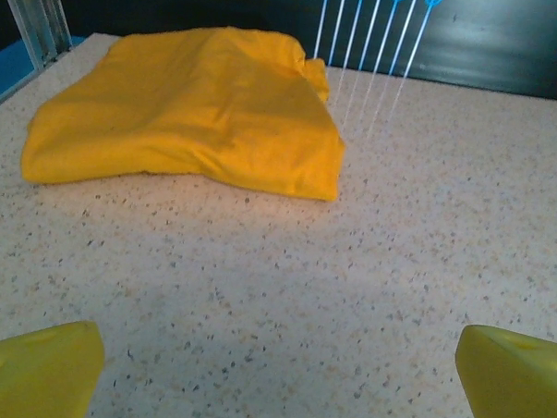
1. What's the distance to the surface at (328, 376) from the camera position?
I'd say 17.0 cm.
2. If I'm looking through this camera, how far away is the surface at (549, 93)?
Somewhere near 42.8 cm.
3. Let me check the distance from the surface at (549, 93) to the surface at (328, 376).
Around 44.9 cm.
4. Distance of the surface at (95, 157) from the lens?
Around 21.8 cm.
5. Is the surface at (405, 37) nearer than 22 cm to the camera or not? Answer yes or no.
No
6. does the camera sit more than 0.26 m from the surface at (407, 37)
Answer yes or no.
Yes
